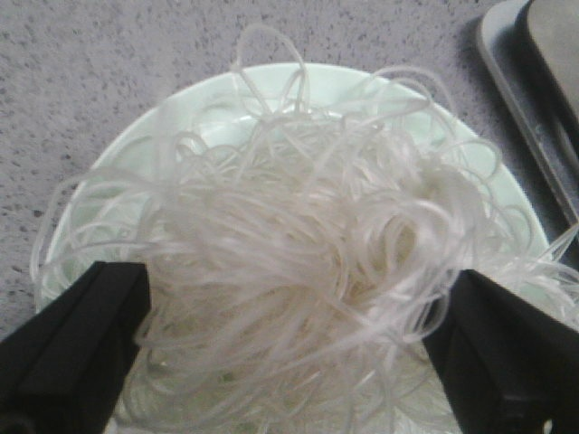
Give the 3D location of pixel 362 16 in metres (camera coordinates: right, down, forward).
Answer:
(0.034, -0.086, 0.212)

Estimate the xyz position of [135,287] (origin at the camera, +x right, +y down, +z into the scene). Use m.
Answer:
(-0.033, 0.019, 0.095)

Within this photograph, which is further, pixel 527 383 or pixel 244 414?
pixel 244 414

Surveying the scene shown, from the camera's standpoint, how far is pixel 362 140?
13.4 centimetres

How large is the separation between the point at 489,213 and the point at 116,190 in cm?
13.7

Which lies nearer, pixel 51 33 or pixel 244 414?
pixel 244 414

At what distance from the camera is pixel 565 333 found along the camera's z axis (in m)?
0.077

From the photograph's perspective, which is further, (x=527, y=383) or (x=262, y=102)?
(x=262, y=102)

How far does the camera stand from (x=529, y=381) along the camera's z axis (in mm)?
73

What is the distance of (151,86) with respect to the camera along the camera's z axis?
18.9cm

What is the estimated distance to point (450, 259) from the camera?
10.5 cm

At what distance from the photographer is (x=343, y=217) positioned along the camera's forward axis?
4.65 inches

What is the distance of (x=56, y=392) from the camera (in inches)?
2.62

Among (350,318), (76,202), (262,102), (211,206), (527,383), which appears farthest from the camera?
(262,102)

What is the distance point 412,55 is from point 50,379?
0.639 ft

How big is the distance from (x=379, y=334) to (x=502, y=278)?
55mm

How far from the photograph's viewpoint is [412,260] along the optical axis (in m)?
0.104

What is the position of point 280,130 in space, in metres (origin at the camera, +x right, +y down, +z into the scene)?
(-0.004, -0.023, 0.152)

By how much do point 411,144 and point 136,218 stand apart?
0.098 m

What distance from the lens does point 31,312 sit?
0.526 feet

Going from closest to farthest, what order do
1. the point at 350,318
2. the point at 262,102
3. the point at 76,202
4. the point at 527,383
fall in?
1. the point at 527,383
2. the point at 350,318
3. the point at 76,202
4. the point at 262,102

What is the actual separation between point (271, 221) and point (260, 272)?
0.015 meters

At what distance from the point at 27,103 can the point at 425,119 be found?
0.531 feet
